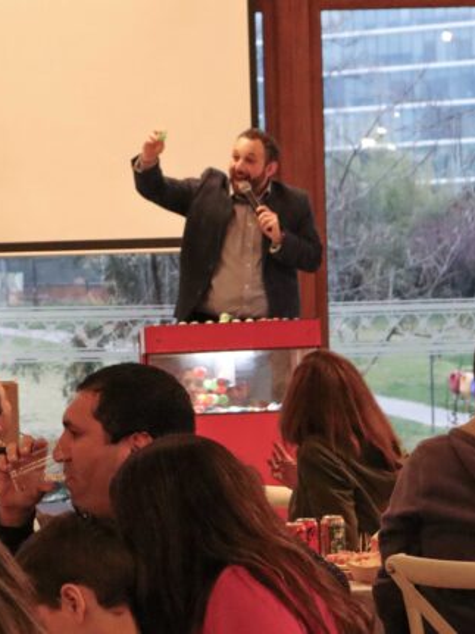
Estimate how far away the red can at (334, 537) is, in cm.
390.6
